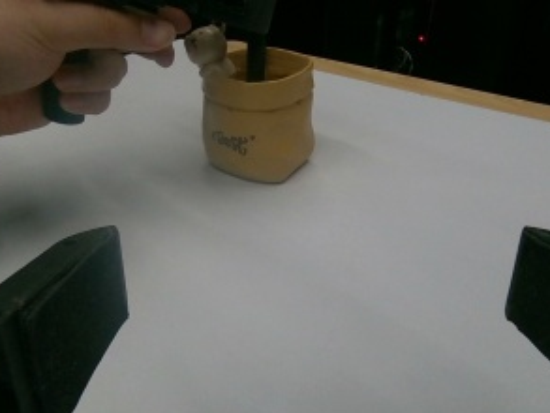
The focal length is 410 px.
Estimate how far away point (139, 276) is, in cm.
23.3
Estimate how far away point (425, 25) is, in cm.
182.1
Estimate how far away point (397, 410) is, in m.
0.166
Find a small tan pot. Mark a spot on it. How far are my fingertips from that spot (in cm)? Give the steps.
Where the fingertips would meet: at (311, 249), depth ≈ 11.2 cm
Small tan pot: at (258, 137), depth ≈ 27.6 cm
Forward = object depth - fingertip depth = 27.6 - 11.2 = 16.4 cm
Right of the fingertips ≈ -2.3 cm
Down from the fingertips ≈ -6.5 cm
Distance = sqrt(forward^2 + right^2 + down^2) = sqrt(16.4^2 + (-2.3)^2 + (-6.5)^2) = 17.8 cm
